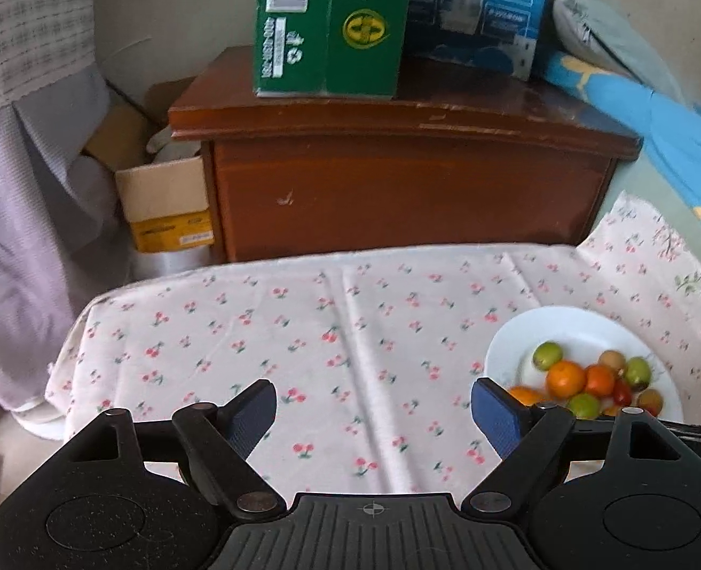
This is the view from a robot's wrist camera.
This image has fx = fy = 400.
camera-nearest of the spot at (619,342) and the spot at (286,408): the spot at (286,408)
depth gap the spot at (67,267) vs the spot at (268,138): 8.8 centimeters
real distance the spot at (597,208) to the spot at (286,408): 43.3 centimeters
